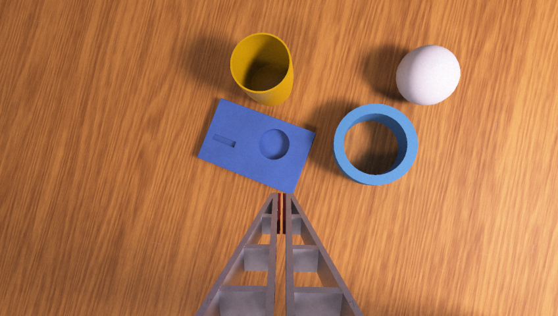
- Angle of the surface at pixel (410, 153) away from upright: 90°
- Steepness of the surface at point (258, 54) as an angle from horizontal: 86°
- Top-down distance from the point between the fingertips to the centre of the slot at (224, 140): 13.5 centimeters
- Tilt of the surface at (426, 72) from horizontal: 22°
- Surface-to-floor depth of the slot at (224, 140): 0.5 centimeters
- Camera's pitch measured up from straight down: 8°
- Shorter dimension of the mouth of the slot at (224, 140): 0.9 centimeters
